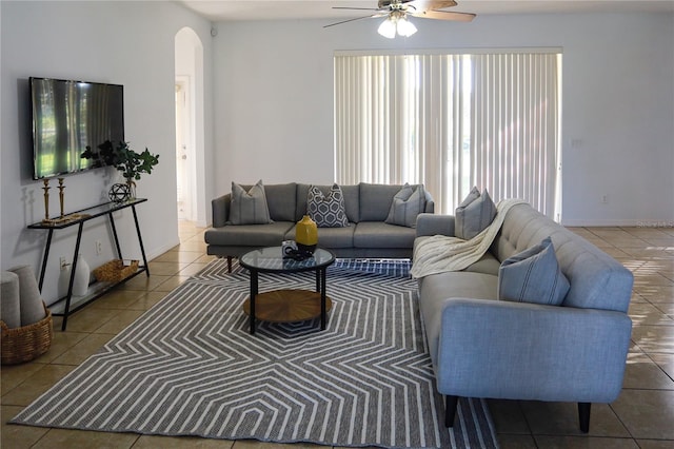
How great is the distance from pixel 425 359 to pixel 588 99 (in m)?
5.82

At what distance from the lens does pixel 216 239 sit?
5961mm

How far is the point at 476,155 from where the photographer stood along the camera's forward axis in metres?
8.53

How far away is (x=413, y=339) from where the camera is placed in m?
4.22

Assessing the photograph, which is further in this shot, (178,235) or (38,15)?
(178,235)

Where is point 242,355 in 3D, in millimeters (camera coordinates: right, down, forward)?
(-572, 795, 3961)

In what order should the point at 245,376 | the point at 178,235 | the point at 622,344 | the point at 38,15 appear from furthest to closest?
the point at 178,235
the point at 38,15
the point at 245,376
the point at 622,344

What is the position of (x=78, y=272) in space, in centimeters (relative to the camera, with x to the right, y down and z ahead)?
(-193, 36, 489)

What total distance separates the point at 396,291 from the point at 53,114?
115 inches

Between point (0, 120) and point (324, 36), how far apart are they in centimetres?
505

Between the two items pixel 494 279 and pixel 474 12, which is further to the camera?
pixel 474 12

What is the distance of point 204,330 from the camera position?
443 centimetres

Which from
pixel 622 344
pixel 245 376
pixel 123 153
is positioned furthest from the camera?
pixel 123 153

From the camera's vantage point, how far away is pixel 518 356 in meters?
2.87

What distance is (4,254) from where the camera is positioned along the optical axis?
4.23 m

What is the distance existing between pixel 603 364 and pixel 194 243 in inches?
215

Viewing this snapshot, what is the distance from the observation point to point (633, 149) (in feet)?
27.8

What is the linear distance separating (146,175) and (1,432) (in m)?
3.81

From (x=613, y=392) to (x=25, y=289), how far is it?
3289 millimetres

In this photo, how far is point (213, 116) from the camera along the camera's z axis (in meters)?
8.77

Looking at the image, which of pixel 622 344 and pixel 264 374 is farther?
pixel 264 374

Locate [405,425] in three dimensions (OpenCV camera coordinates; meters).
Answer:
(0.32, 0.94, 3.05)

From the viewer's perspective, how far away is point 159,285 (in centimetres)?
564
